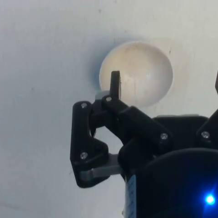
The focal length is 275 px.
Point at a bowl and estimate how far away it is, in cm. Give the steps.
Position in the image: (138, 73)
Edge pixels: (106, 56), (168, 90)
Span in pixels = √((168 − 106)² + (90 − 56)²) = 71 px
Physical span ≈ 11.7 cm
Depth = focal length × physical span ÷ span in pixels = 275 × 11.7 ÷ 71 = 45.3 cm
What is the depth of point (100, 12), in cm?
43.1
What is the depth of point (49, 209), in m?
0.707
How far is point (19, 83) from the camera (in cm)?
49.8
